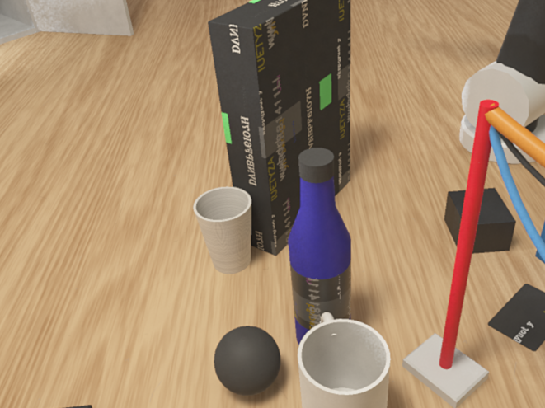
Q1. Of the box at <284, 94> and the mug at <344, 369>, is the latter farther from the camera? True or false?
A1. false

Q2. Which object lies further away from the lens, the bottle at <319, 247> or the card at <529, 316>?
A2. Probably the card.

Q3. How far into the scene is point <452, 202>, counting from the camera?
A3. Close to 27.5 in.

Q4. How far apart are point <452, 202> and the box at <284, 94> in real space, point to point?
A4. approx 10.3 in

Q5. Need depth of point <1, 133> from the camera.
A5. Around 41.8 in.

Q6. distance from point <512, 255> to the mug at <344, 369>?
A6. Around 11.4 in.

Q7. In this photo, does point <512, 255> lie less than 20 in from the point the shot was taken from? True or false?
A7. false

